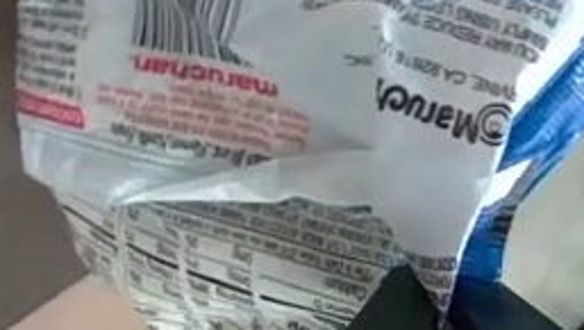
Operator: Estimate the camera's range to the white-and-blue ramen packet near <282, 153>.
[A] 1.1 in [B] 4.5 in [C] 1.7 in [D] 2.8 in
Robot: B
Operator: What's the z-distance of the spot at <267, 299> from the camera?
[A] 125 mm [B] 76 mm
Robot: A
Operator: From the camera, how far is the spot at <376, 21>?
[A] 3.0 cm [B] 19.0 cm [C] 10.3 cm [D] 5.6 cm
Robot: C
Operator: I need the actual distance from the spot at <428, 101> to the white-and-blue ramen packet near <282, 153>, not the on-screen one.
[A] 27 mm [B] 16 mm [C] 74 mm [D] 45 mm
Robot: A
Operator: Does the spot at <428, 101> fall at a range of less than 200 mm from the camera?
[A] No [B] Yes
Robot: B
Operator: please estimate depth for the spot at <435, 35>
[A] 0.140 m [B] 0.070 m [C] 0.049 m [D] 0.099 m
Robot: D
